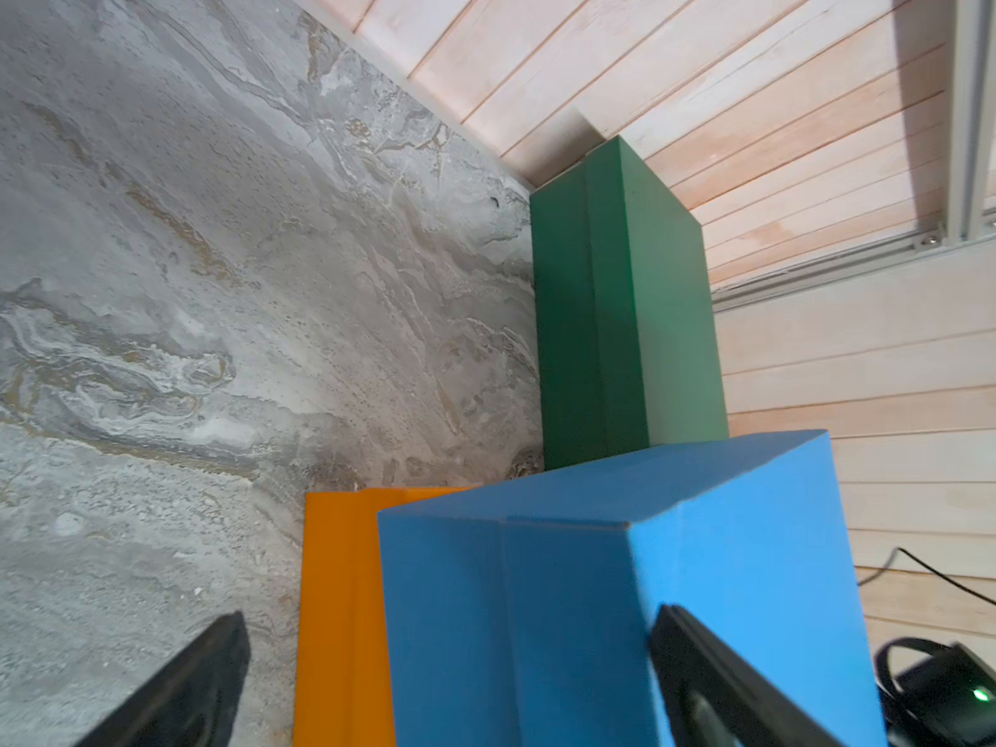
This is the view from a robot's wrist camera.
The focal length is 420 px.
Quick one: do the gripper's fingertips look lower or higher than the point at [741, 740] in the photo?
Higher.

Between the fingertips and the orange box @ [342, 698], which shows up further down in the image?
The orange box @ [342, 698].

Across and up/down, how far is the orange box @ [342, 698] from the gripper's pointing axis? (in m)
Left by 0.057 metres, down by 0.146 metres.

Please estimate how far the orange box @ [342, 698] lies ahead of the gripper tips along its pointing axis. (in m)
0.066 metres.

